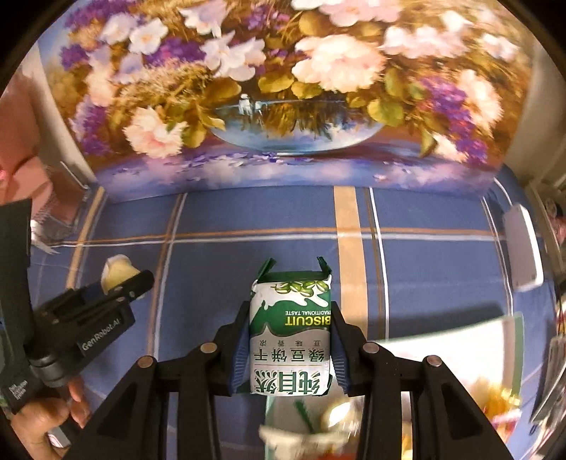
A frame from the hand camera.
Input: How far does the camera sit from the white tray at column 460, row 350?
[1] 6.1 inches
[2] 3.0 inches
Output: [1]
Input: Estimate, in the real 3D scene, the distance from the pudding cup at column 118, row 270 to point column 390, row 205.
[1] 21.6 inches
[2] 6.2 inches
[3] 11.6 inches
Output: [3]
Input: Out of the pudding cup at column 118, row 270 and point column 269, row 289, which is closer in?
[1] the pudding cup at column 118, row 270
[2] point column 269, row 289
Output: [2]
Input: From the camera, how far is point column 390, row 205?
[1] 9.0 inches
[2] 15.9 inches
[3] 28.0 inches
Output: [1]
